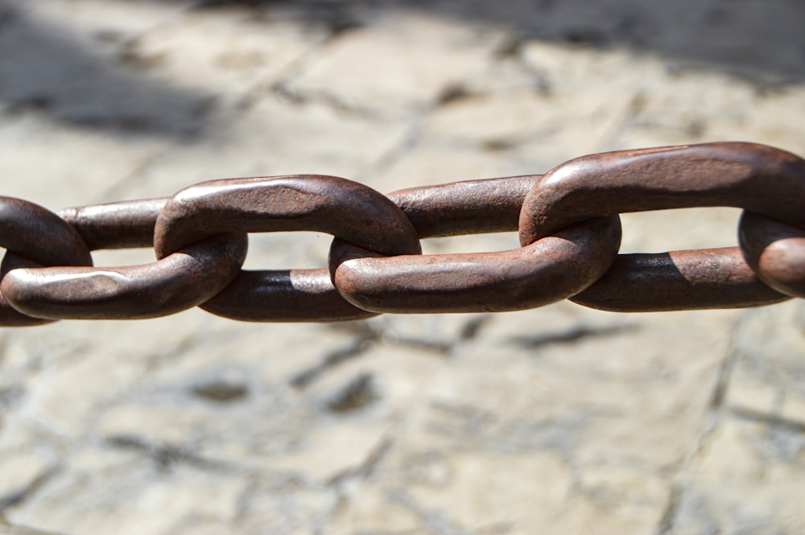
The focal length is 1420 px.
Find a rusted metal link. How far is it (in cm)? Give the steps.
Position in the image: (475, 270)
Edge pixels: (330, 268), (617, 244)
Apparent size = √((617 - 330)² + (268 - 244)²) = 288 px
Actual size ≈ 6.2 cm
Distance from the camera = focal length × actual size / apparent size = 1420 × 6.2 / 288 = 30.6 cm
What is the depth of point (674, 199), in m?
0.296
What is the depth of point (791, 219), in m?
0.293
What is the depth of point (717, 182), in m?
0.293
